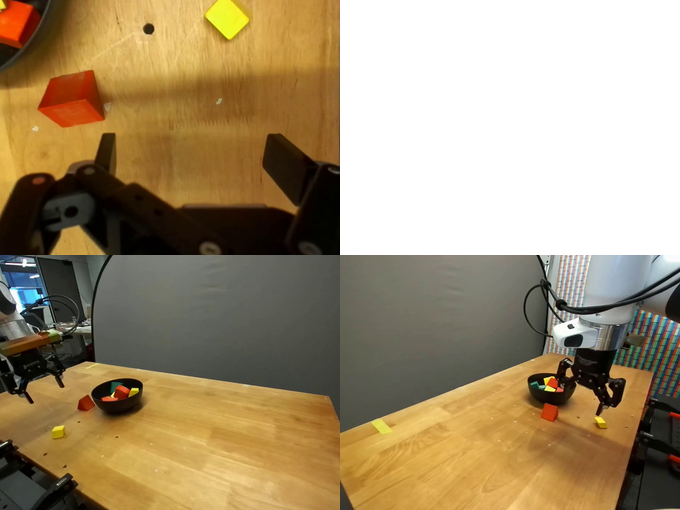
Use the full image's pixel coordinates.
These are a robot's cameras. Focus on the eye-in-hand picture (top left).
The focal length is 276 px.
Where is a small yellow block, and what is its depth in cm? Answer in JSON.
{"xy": [227, 17], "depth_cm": 20.7}
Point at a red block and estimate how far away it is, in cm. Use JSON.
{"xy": [12, 22], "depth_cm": 21.7}
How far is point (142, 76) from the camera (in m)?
0.241
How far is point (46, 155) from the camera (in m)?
0.263
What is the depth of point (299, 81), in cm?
23.0
